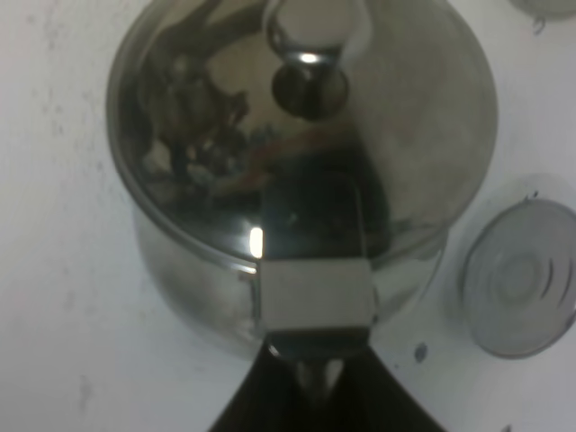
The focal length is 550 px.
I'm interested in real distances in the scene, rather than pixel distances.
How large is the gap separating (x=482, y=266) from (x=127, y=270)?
0.19m

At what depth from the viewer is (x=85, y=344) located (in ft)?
0.78

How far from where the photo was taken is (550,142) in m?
0.30

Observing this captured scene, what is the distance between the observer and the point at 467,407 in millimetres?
327

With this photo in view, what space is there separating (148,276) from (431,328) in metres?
0.16

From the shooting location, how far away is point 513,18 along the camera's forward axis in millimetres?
279

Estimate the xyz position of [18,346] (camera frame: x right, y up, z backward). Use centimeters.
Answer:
(-11.3, -5.3, -23.0)

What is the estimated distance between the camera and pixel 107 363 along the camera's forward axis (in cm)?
10.1

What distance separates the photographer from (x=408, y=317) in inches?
11.68

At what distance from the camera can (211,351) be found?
25.9 cm

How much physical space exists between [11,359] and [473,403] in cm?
24.9

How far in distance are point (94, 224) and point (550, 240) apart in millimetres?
247

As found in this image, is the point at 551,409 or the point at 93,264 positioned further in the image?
the point at 93,264

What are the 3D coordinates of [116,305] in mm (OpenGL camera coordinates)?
(-76, -38, -240)

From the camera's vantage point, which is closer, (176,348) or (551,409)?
(551,409)

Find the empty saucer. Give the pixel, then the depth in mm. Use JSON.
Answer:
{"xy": [517, 280], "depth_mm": 317}

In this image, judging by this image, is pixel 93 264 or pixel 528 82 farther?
pixel 528 82

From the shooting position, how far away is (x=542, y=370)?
0.09 m
